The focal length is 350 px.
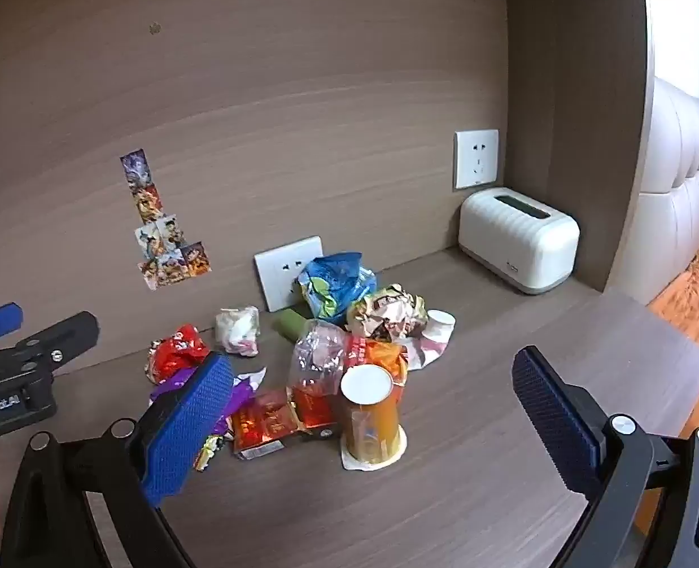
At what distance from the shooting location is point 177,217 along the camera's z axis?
35.1 cm

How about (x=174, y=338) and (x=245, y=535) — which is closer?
(x=245, y=535)

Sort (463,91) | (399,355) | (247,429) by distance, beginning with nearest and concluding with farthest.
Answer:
(247,429)
(399,355)
(463,91)

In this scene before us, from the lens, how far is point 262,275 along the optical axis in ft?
1.39

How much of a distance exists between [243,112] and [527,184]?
0.42 meters

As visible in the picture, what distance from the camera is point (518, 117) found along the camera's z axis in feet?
1.46

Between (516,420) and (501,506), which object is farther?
(516,420)

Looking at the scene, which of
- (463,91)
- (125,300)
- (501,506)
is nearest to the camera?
(501,506)

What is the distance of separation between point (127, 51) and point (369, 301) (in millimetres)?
364

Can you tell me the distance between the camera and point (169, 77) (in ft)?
0.88

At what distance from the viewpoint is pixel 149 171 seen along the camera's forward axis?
1.024ft

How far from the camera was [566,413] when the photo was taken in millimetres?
70

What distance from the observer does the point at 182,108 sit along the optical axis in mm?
294

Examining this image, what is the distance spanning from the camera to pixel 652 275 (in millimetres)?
563

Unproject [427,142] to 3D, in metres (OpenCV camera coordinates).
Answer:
(0.105, -0.191, 0.433)

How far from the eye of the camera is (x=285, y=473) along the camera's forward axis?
0.27m

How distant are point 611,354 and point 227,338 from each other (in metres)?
0.45

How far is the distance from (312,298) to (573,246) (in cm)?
35.5

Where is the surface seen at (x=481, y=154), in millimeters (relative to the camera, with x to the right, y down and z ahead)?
(200, -195, 473)

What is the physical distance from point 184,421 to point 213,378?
20mm

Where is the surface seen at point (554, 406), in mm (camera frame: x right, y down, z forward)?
(54, 34, 77)

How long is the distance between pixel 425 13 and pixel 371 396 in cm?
43.6

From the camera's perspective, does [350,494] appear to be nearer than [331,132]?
Yes
